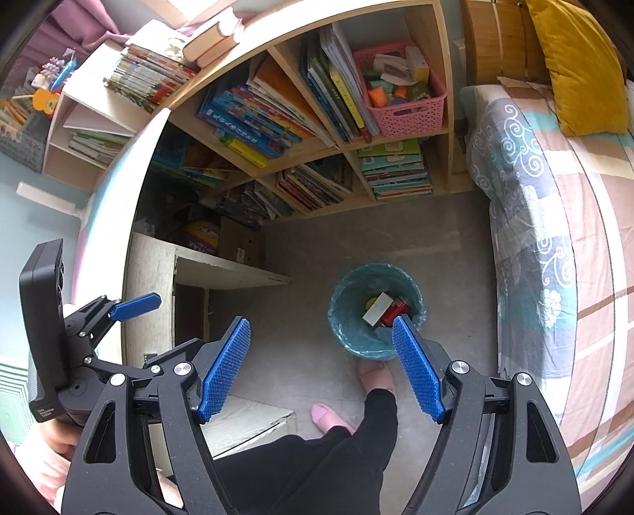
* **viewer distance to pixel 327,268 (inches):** 38
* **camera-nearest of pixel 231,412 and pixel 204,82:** pixel 204,82
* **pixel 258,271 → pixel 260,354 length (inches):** 17
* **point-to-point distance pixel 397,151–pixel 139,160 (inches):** 27
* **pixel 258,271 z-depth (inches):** 32
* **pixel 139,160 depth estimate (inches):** 13
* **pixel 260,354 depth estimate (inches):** 39
